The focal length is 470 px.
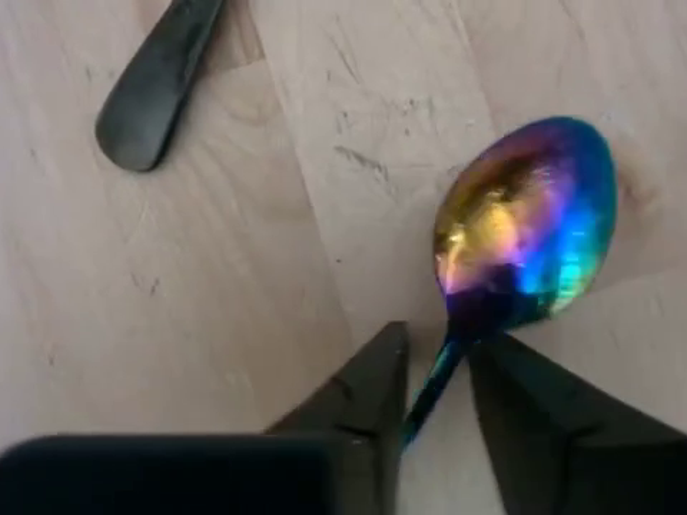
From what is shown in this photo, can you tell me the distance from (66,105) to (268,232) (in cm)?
5.2

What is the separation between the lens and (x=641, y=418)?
58mm

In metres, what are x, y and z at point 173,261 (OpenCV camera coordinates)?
(-0.037, 0.001, 0.106)

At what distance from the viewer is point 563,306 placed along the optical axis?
86 millimetres

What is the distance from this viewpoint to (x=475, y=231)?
0.084 metres

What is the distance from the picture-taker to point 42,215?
10.8cm

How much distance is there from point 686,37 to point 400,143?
0.221ft

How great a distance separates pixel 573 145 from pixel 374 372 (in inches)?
2.23

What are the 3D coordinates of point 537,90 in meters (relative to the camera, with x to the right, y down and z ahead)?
(0.042, -0.036, 0.097)

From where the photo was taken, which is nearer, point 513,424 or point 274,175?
point 513,424

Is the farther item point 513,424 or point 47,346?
point 47,346

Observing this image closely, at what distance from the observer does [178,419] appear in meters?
0.106

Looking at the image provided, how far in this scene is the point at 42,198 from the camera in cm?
10.8

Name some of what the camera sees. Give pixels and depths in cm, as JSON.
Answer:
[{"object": "iridescent spoon", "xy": [525, 222], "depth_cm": 8.2}]

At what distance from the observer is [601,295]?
0.094 meters

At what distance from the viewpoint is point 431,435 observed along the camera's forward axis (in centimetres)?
10.0

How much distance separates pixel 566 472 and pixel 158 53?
0.109 m
